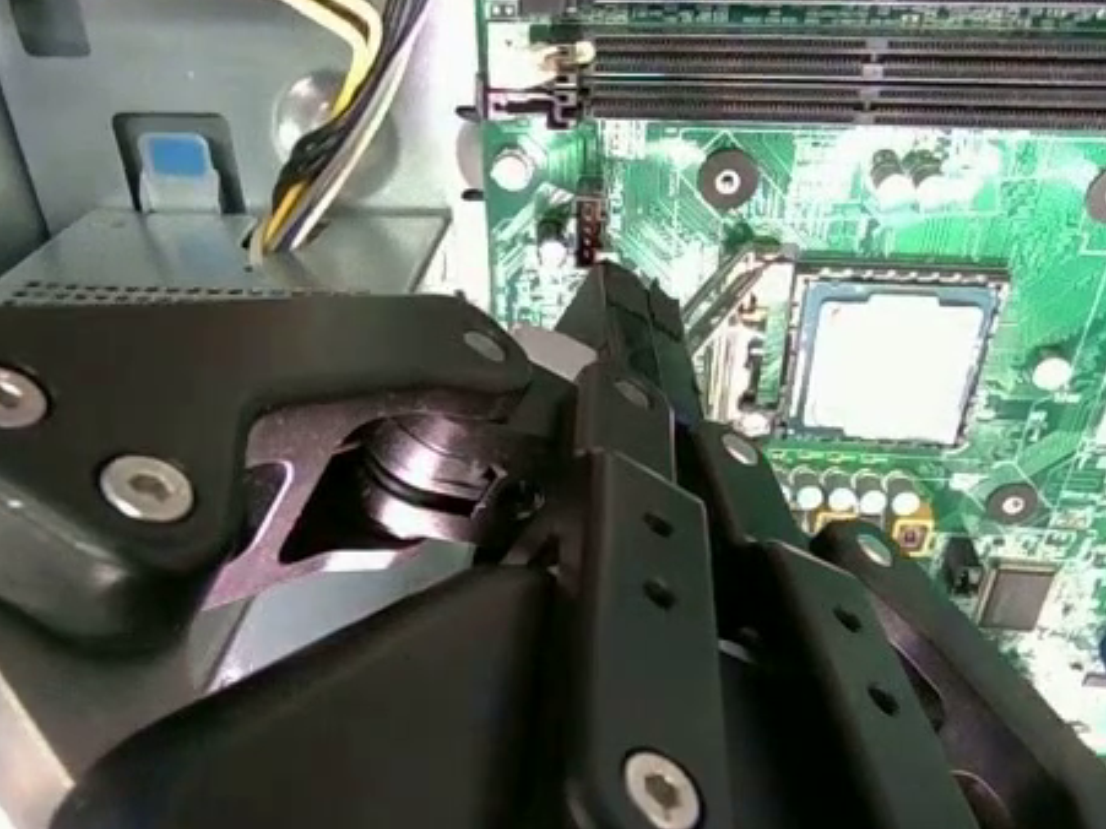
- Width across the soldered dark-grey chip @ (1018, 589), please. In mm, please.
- 16mm
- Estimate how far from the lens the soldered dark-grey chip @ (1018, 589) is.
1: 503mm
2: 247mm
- 2
